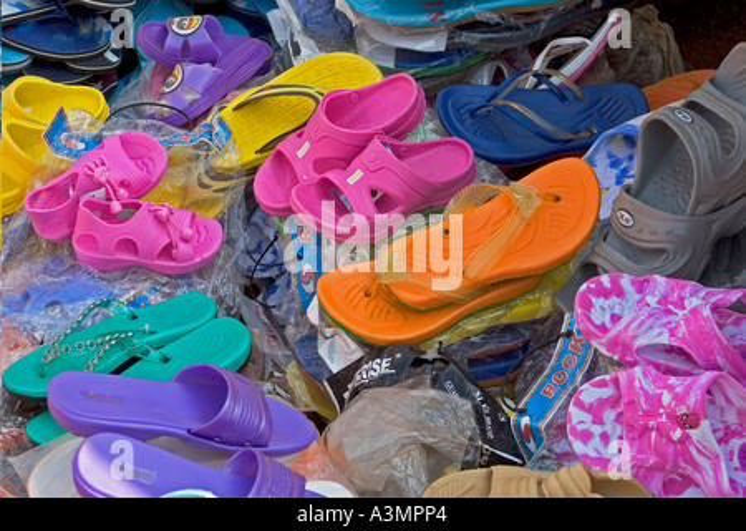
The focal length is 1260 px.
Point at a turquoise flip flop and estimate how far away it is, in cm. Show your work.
Pixel: (171, 360)
Edge pixels: (27, 432), (247, 329)
Apparent span = √((247 − 27)² + (432 − 329)²) = 243 px
Actual span ≈ 25.2 cm
Depth = focal length × actual span / apparent span = 1260 × 25.2 / 243 = 130.7 cm
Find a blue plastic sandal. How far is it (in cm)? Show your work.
Pixel: (536, 116)
Edge pixels: (441, 121), (647, 108)
Apparent span = √((647 − 441)² + (121 − 108)²) = 206 px
Actual span ≈ 23.9 cm
Depth = focal length × actual span / apparent span = 1260 × 23.9 / 206 = 146.2 cm
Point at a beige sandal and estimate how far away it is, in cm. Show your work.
Pixel: (534, 483)
Edge pixels: (430, 485), (652, 496)
Apparent span = √((652 − 430)² + (496 − 485)²) = 222 px
Actual span ≈ 17.7 cm
Depth = focal length × actual span / apparent span = 1260 × 17.7 / 222 = 100.5 cm
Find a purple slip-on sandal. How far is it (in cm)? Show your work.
Pixel: (183, 410)
Edge pixels: (47, 390), (312, 423)
Apparent span = √((312 − 47)² + (423 − 390)²) = 267 px
Actual span ≈ 23.8 cm
Depth = focal length × actual span / apparent span = 1260 × 23.8 / 267 = 112.3 cm
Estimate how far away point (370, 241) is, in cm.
135.9
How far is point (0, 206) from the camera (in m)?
1.44
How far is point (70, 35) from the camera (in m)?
1.70
